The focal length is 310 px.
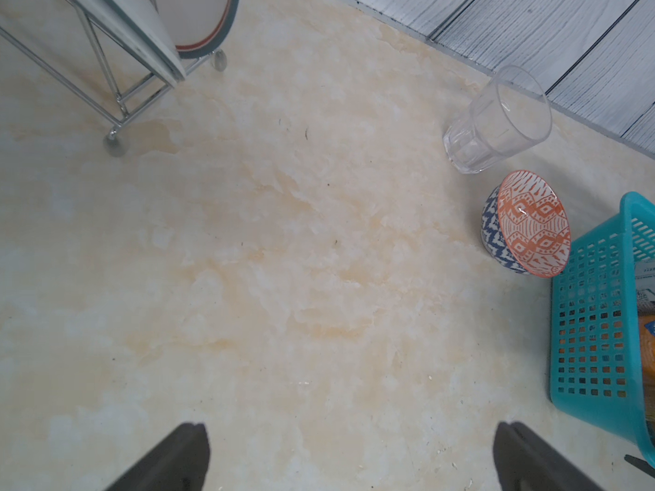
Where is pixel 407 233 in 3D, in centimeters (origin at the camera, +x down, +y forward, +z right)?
(-1.2, 33.3, 8.8)

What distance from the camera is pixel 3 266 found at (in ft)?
0.689

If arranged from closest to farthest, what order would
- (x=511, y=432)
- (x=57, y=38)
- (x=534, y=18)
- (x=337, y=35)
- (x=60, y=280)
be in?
(x=511, y=432) → (x=60, y=280) → (x=57, y=38) → (x=337, y=35) → (x=534, y=18)

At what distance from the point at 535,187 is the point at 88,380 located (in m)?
0.442

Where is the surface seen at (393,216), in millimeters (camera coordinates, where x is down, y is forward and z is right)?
(-28, 331, 72)

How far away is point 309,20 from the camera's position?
349 millimetres

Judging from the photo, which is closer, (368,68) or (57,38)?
(57,38)

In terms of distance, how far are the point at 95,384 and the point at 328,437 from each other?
174 mm

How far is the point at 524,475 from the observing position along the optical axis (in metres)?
0.073

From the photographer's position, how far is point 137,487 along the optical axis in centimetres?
6.6

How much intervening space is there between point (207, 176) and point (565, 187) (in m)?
0.502

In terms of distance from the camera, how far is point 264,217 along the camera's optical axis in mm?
280

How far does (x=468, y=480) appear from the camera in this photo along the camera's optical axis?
0.961 ft

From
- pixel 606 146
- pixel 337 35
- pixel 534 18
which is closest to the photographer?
pixel 337 35

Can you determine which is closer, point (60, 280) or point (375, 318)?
point (60, 280)

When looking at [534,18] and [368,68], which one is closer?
[368,68]

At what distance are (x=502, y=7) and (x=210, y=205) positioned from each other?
43.0 cm

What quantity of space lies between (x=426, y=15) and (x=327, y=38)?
15.5cm

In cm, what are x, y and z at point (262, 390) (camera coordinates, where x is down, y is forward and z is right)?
(10.8, 24.8, -5.0)

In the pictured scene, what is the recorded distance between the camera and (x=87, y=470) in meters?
0.201

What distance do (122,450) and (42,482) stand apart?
41 millimetres

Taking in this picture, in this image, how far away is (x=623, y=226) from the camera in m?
0.328

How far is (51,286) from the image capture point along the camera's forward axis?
0.710 ft
